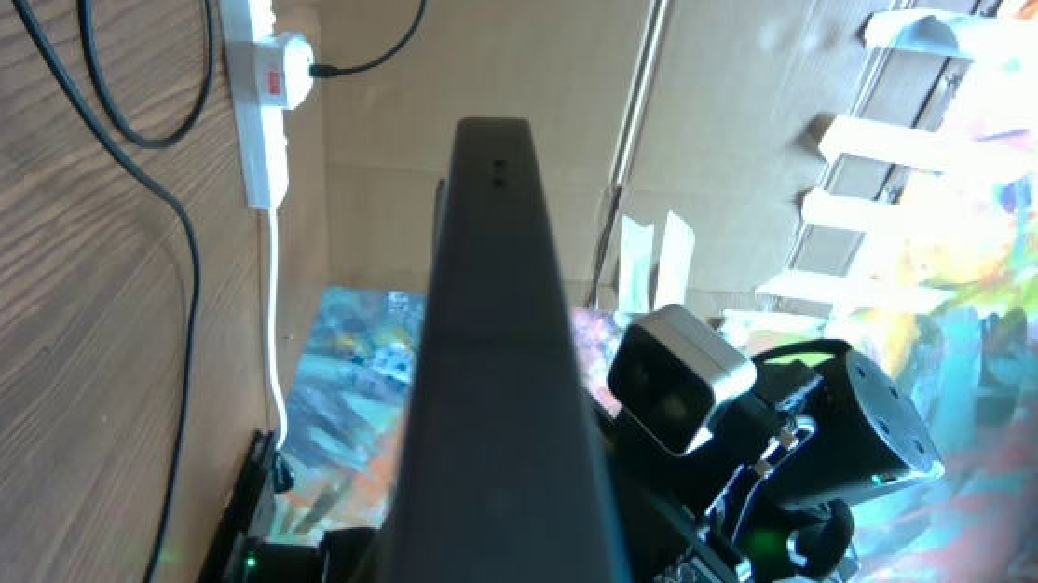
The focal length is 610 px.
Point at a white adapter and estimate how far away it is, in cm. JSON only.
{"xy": [269, 58], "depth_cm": 45.9}
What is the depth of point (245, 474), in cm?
58.3
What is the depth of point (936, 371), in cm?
109.2
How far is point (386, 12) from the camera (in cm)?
78.8
